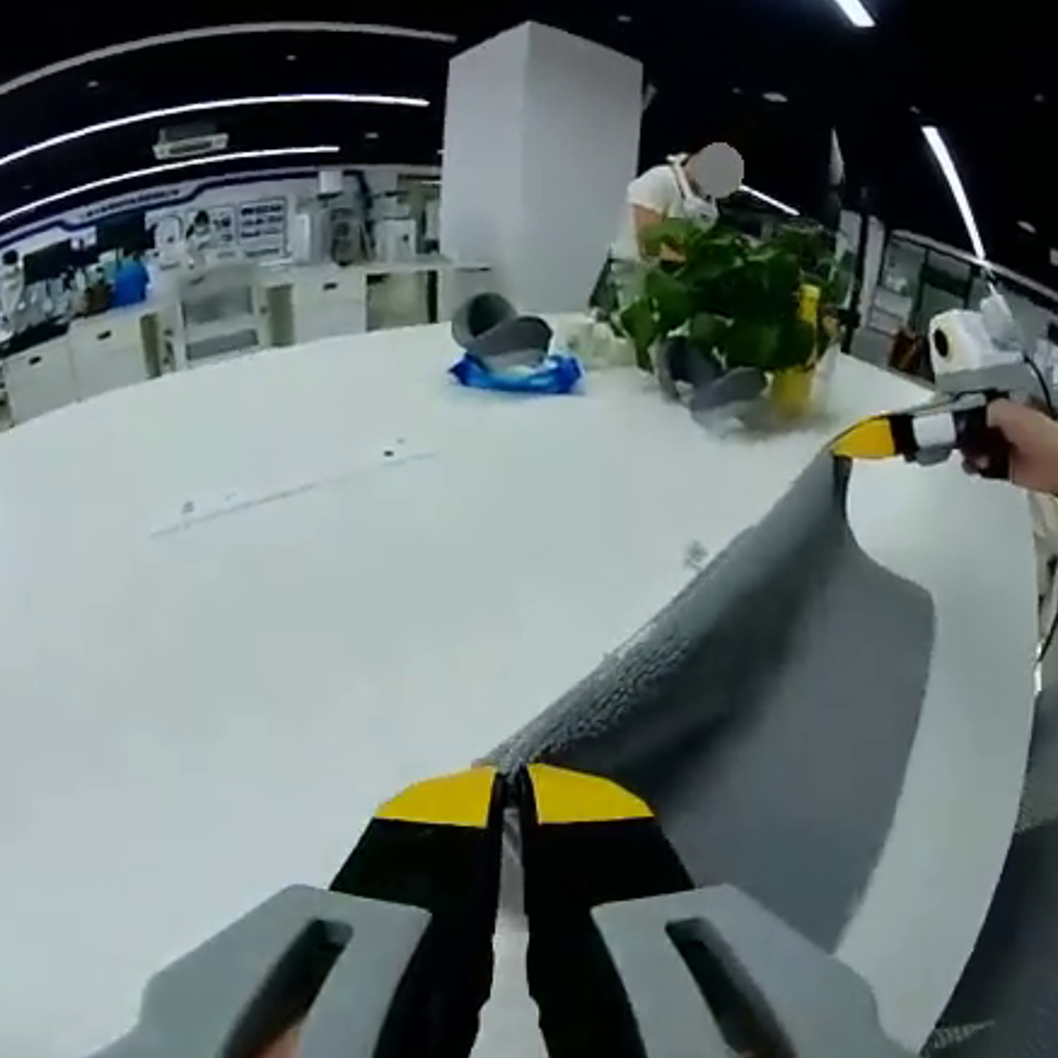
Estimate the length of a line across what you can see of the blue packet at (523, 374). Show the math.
Real span ≈ 17.4 cm
Edges: (452, 374), (580, 374)
Span in pixels = 580 − 452 = 128 px
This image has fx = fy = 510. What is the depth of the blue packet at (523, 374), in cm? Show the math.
Depth = focal length × real span / span in pixels = 510 × 17.4 / 128 = 69.3 cm
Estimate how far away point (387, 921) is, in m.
0.052
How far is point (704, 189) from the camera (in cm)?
123.2
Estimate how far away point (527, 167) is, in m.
2.673
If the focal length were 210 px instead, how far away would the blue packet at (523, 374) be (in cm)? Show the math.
Depth = focal length × real span / span in pixels = 210 × 17.4 / 128 = 28.5 cm
